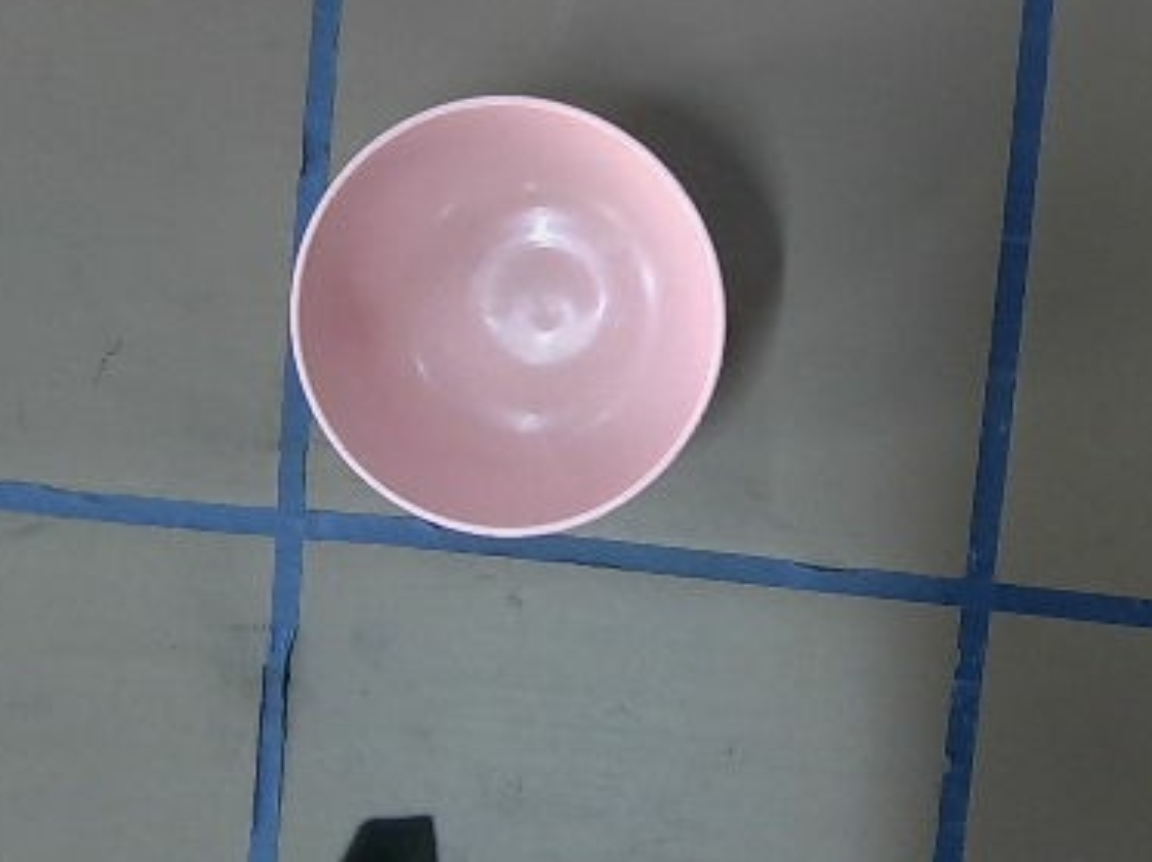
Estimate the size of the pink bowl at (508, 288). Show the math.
Actual span ≈ 13.3 cm
Opposite edges: (508, 97), (508, 532)
Span in the image = 532 - 97 = 435 px
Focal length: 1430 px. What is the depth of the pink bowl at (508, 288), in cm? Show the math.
Depth = focal length * actual span / span in the image = 1430 * 13.3 / 435 = 43.7 cm
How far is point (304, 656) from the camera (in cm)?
50.2
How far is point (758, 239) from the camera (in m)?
0.482
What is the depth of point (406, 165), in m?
0.445
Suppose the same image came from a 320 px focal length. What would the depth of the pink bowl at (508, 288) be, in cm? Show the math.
Depth = focal length * actual span / span in the image = 320 * 13.3 / 435 = 9.8 cm
